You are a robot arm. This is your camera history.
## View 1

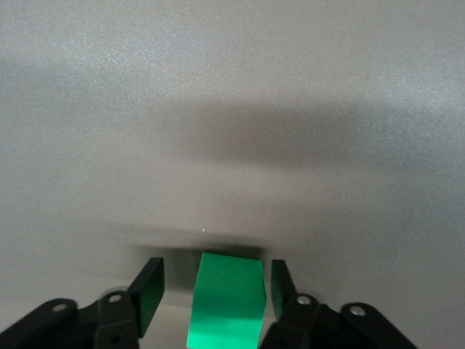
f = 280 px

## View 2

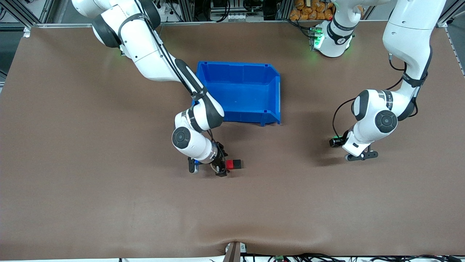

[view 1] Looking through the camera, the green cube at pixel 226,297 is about 12.6 centimeters away.
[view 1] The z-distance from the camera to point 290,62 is 13.2 centimeters.
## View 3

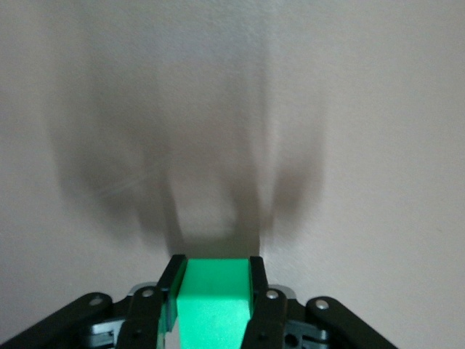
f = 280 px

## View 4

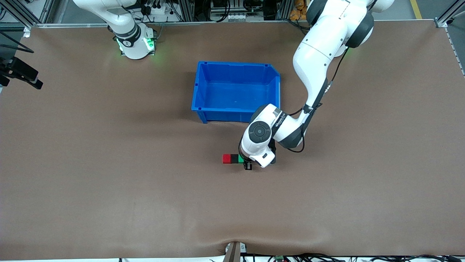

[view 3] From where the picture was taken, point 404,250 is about 16.3 centimeters away.
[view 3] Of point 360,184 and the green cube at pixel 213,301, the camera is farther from point 360,184.
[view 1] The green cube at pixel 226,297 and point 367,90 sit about 11.7 centimeters from each other.
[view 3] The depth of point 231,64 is 13.8 centimeters.
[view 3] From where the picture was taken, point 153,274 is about 17.1 centimeters away.
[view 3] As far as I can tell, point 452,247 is 16.2 centimeters from the camera.
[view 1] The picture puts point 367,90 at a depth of 13.4 centimeters.
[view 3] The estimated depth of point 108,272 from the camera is 17.0 centimeters.
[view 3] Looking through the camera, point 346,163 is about 14.9 centimeters away.
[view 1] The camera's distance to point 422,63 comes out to 13.0 centimeters.
